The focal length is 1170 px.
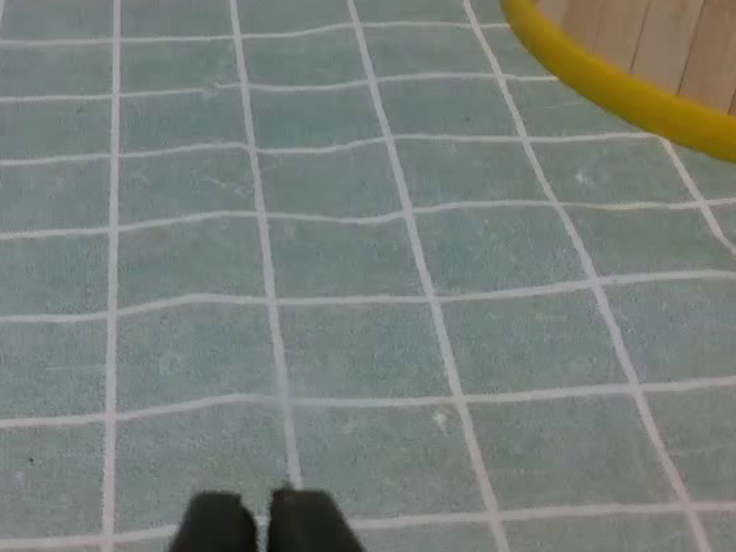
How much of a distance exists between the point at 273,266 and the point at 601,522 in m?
0.120

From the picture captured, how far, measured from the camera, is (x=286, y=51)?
17.39 inches

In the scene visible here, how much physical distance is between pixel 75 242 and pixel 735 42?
0.706 feet

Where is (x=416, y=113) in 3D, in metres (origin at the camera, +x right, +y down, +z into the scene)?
(0.017, -0.057, 0.417)

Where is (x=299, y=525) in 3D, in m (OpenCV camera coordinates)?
(-0.006, 0.022, 0.105)

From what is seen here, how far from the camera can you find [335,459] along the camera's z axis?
0.296 m

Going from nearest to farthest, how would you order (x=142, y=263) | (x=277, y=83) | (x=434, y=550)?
(x=434, y=550) < (x=142, y=263) < (x=277, y=83)

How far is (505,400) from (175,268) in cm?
10.4

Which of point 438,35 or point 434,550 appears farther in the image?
point 438,35

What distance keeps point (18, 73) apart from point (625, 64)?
8.41 inches

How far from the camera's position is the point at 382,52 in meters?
0.447

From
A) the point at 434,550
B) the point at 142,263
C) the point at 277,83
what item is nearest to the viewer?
the point at 434,550

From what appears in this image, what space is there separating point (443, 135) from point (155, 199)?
0.341ft

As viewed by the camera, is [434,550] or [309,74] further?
[309,74]

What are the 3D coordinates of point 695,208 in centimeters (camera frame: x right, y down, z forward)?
(10.3, -2.1, 38.9)

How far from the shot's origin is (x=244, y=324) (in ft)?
1.083

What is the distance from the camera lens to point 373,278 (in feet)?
1.147

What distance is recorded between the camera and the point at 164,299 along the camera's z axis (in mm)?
334

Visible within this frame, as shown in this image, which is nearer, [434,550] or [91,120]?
[434,550]

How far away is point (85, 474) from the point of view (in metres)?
0.284

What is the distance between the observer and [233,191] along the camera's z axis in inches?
14.76

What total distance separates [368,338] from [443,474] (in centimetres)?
5.0

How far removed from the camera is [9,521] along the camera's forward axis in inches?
10.67
